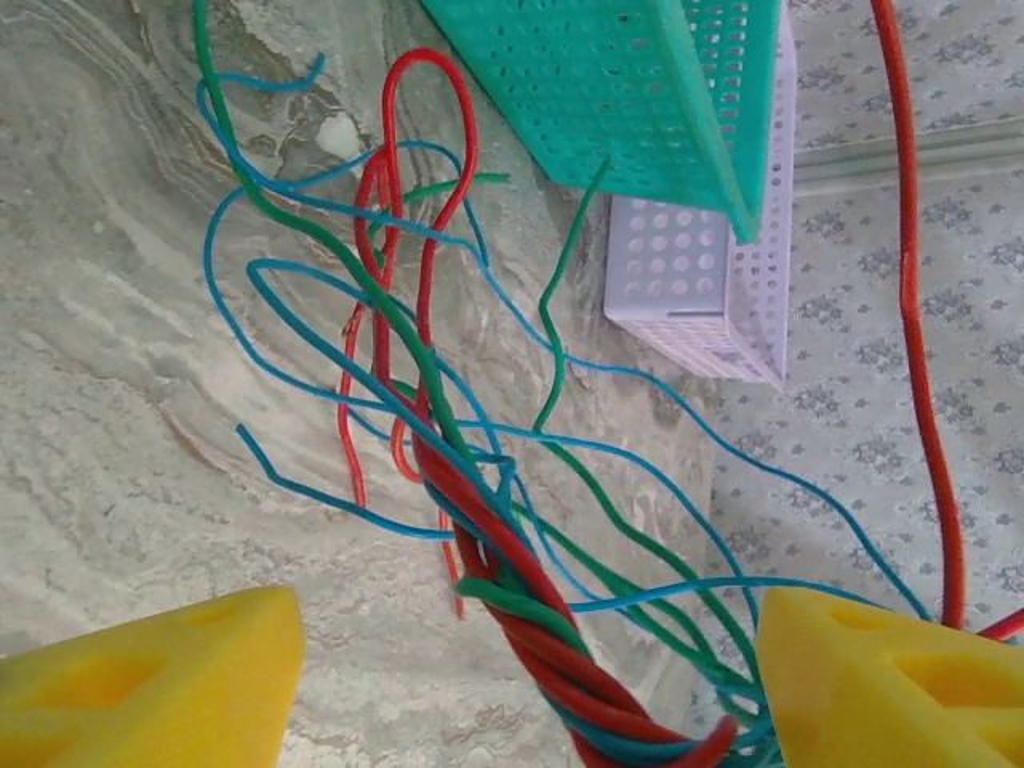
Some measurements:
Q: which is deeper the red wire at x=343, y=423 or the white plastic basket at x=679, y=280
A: white plastic basket
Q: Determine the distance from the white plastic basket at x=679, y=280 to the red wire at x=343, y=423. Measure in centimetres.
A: 24.1
